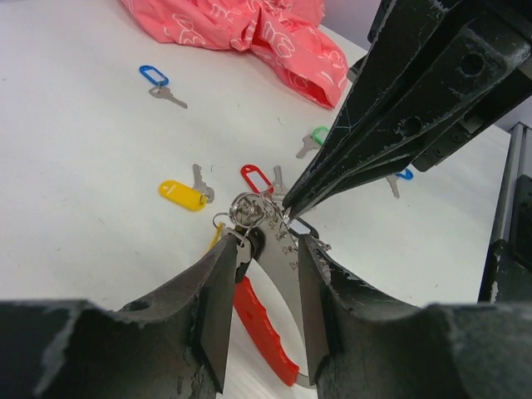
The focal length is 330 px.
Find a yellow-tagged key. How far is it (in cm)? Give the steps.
Position in the image: (172, 190)
Endpoints: (160, 184), (204, 205)
Apparent span = √((204 - 160)² + (205 - 184)²) = 49 px
Real span ≈ 4.9 cm
Distance from the camera = focal length · real span / apparent span = 330 · 4.9 / 49 = 33.0 cm
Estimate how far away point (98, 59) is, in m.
0.419
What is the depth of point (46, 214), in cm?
27.0
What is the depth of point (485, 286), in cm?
35.5
